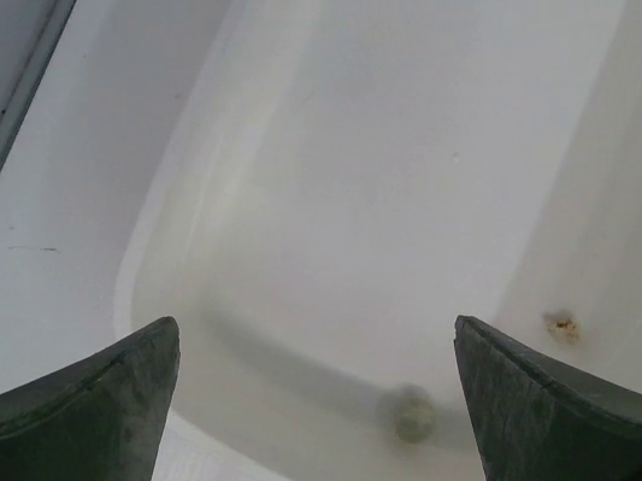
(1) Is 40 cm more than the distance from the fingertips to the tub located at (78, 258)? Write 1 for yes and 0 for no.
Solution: 1
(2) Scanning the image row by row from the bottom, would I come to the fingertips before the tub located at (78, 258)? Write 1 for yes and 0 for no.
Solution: 1
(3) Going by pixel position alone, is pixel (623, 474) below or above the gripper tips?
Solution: below
